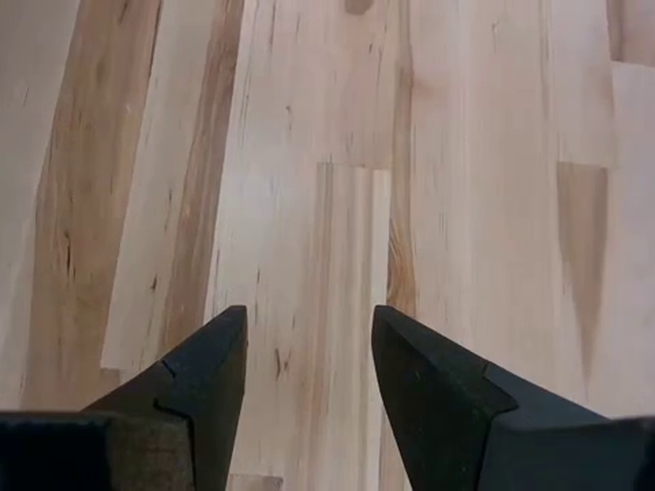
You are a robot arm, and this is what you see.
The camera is 21.4 cm above the work surface.
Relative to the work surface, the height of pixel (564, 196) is 0.0 cm.
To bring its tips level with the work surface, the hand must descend 10.5 cm.
